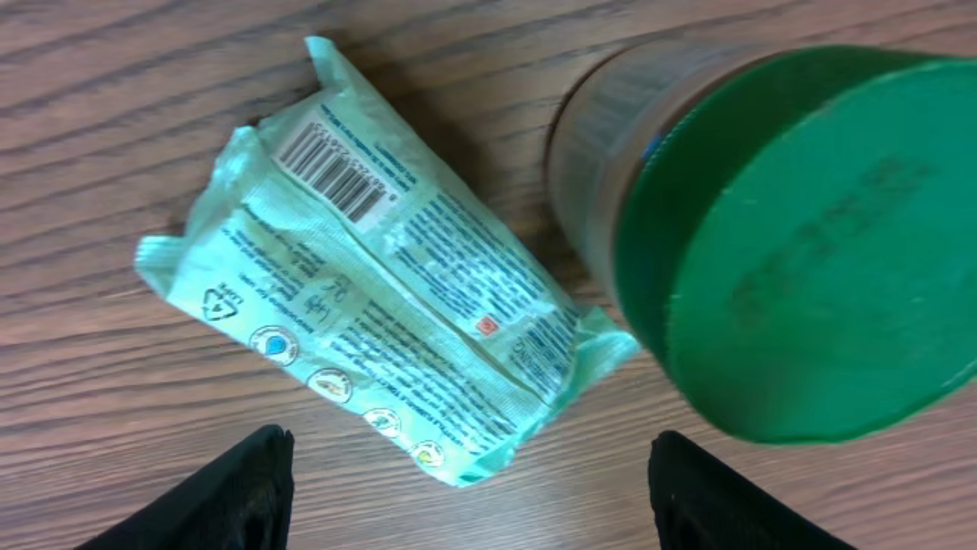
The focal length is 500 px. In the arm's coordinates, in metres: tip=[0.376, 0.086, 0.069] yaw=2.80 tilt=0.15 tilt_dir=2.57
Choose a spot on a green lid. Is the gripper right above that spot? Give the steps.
Green lid: at (796, 245)
Going straight down, the gripper lands at: (460, 326)
Offset right in the picture ≈ 0.043 m
Offset up in the picture ≈ 0.045 m
Picture right, in the arm's axes = (cos(yaw), sin(yaw)) = (cos(2.80), sin(2.80)) = (-0.942, 0.335)
Picture up, in the arm's axes = (-sin(yaw), cos(yaw)) = (-0.335, -0.942)
Move = offset right × picture right + offset up × picture up = 0.043 × (-0.942, 0.335) + 0.045 × (-0.335, -0.942) = (-0.056, -0.028) m
Target = tip + move = (0.376, 0.086) + (-0.056, -0.028) = (0.320, 0.058) m
Distance to move = √((-0.056)² + (-0.028)²) = 0.063 m
Lined up (within 0.02 m)? 0.063 ≥ 0.02, so no
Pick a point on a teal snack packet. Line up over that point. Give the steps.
Teal snack packet: at (376, 291)
Going straight down, the gripper lands at: (460, 326)
Offset right in the picture ≈ -0.022 m
Offset up in the picture ≈ 0.010 m
Picture right, in the arm's axes = (cos(yaw), sin(yaw)) = (cos(2.80), sin(2.80)) = (-0.942, 0.335)
Picture up, in the arm's axes = (-sin(yaw), cos(yaw)) = (-0.335, -0.942)
Move = offset right × picture right + offset up × picture up = -0.022 × (-0.942, 0.335) + 0.010 × (-0.335, -0.942) = (0.017, -0.017) m
Target = tip + move = (0.376, 0.086) + (0.017, -0.017) = (0.393, 0.069) m
Distance to move = √(0.017² + (-0.017)²) = 0.024 m
Lined up before the move (within 0.02 m)? 0.024 ≥ 0.02, so no
